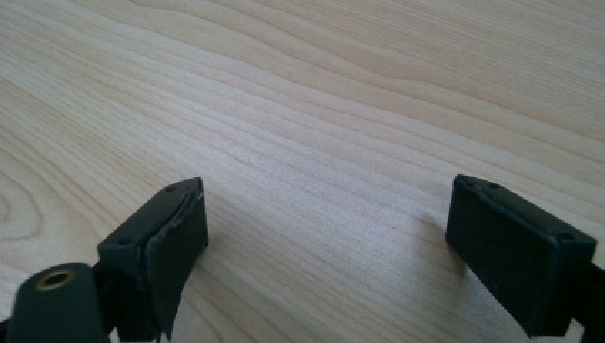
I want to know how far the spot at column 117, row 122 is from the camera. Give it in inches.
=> 4.9 inches
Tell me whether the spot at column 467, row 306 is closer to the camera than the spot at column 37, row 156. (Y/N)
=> Y
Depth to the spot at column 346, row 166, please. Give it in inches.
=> 4.6 inches
